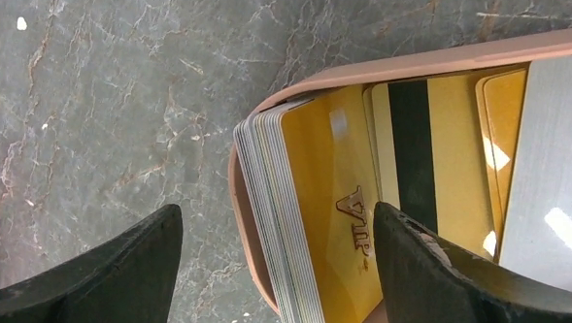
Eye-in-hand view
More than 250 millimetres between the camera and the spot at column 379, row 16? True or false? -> false
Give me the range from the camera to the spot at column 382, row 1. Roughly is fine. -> around 151 millimetres
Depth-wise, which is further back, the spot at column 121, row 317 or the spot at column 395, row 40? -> the spot at column 395, row 40
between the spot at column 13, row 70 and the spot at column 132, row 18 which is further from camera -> the spot at column 13, row 70
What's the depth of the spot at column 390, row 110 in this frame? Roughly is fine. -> around 146 millimetres
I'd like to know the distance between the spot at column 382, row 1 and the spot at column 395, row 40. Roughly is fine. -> around 15 millimetres
